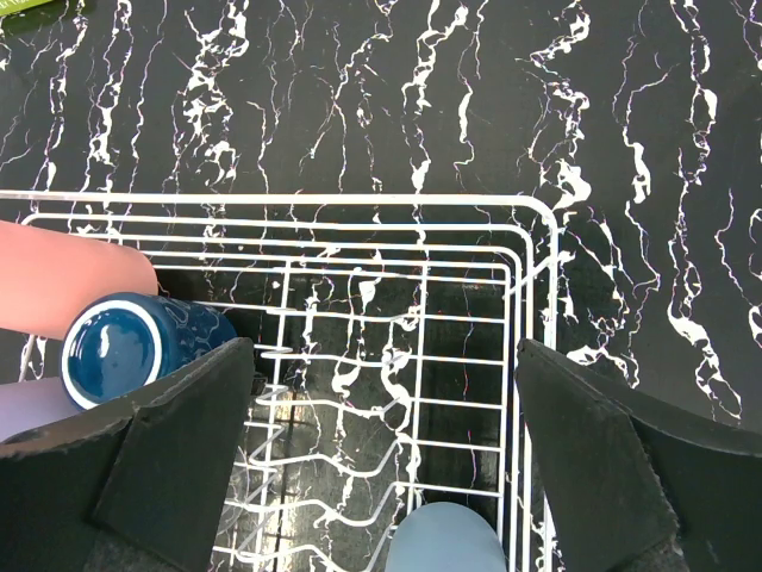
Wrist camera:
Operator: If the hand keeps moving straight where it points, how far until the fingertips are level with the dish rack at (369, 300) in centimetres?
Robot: 16.0
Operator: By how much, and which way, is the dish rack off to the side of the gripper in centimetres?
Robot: 1.1 left
